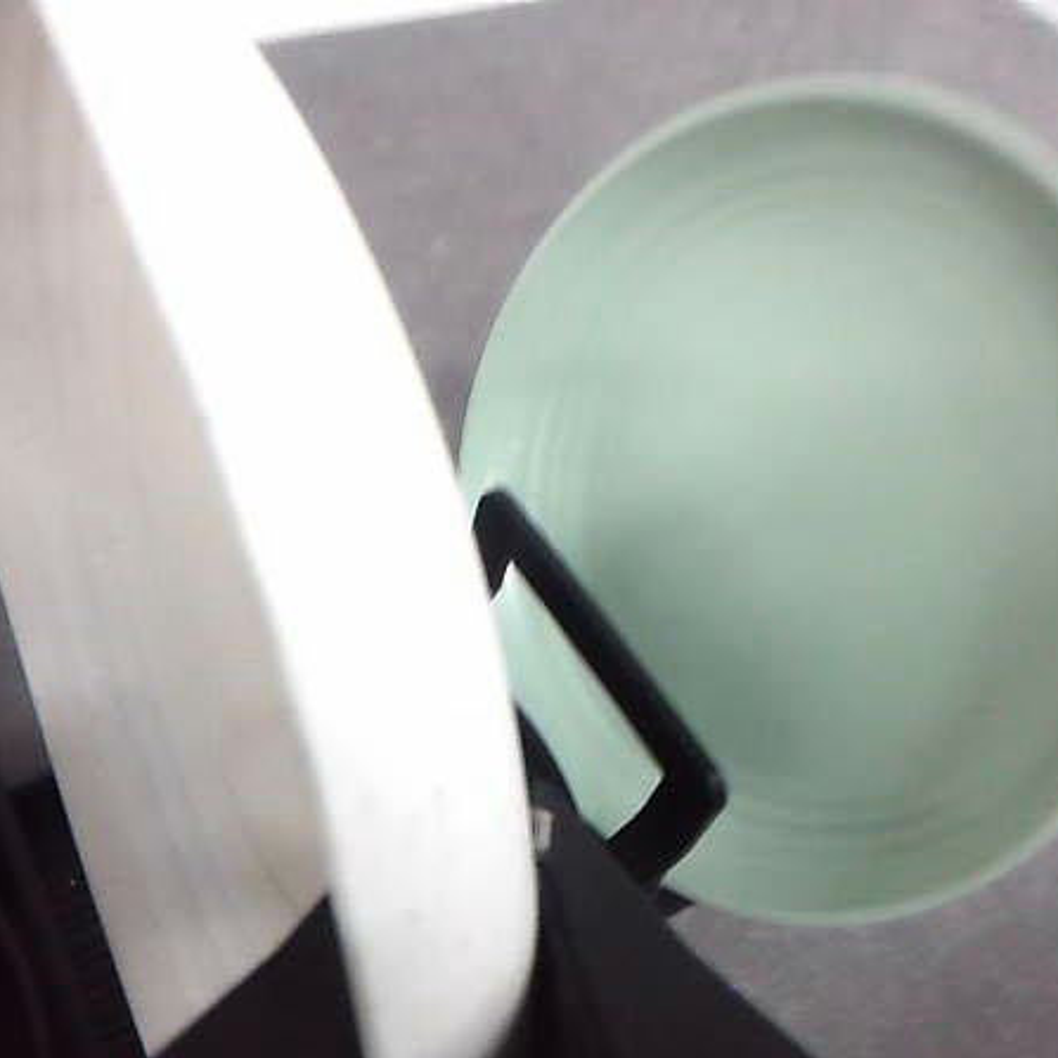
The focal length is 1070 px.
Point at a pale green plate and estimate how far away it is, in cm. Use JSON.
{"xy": [853, 495], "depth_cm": 27.3}
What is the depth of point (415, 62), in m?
0.58
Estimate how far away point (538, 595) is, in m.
0.30
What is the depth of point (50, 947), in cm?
22.2
